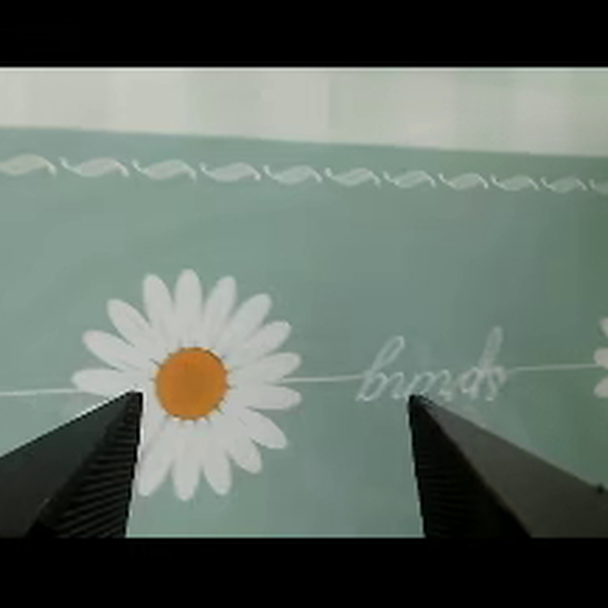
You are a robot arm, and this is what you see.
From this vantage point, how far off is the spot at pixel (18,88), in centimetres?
The distance from the camera to the spot at pixel (18,88) is 32.6 cm.

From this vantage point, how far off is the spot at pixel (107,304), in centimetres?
The distance from the camera to the spot at pixel (107,304) is 33.8 cm.

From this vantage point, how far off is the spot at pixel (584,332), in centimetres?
The distance from the camera to the spot at pixel (584,332) is 42.6 cm.

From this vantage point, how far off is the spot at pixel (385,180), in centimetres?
The distance from the camera to the spot at pixel (385,180) is 38.5 cm.

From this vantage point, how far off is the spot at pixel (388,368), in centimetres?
The distance from the camera to the spot at pixel (388,368) is 38.5 cm.

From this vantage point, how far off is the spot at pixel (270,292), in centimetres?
The distance from the camera to the spot at pixel (270,292) is 36.4 cm.

